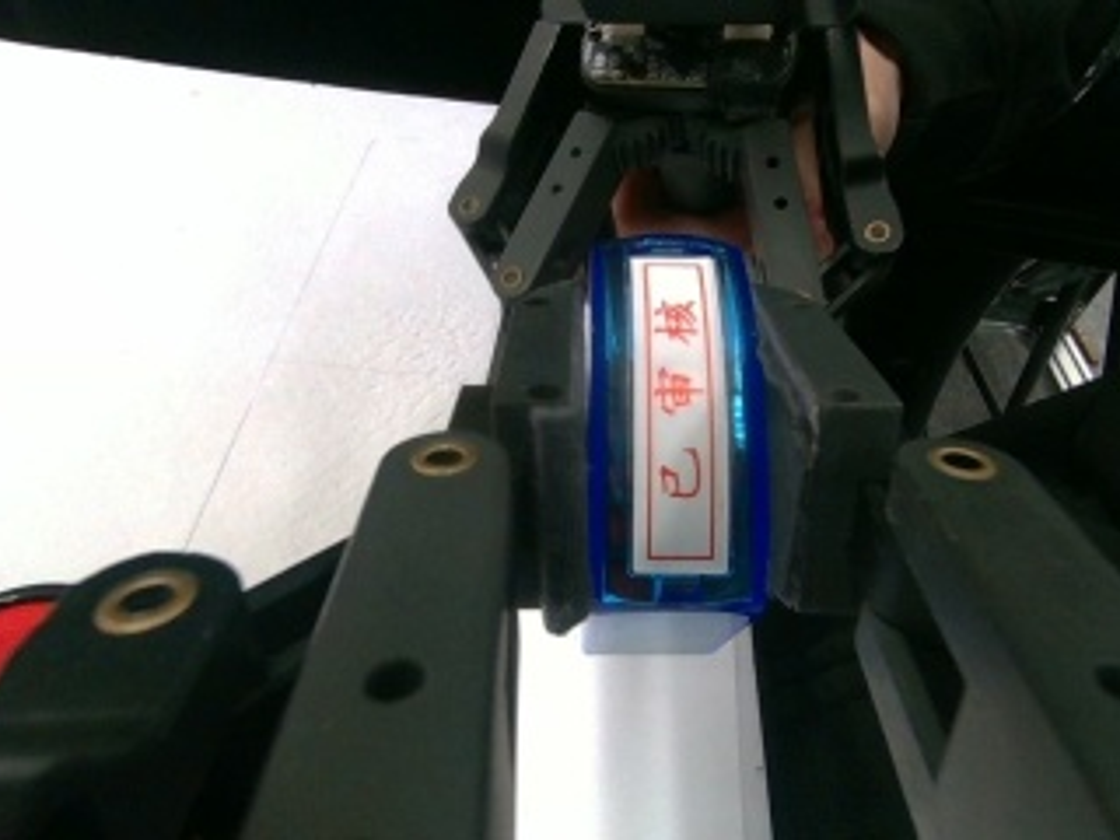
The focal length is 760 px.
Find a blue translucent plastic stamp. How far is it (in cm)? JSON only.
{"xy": [677, 449], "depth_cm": 9.7}
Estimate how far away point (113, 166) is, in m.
0.401
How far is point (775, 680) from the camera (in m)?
0.259
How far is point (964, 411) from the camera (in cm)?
101.3
